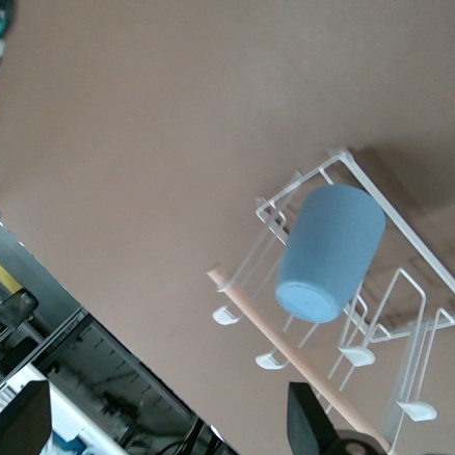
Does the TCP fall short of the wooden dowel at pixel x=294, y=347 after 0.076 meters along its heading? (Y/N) Y
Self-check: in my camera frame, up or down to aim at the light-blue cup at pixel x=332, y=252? up
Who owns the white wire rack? Can't tell from the photo
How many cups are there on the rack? There is one cup on the rack.
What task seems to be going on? Handling a cup at a drying rack
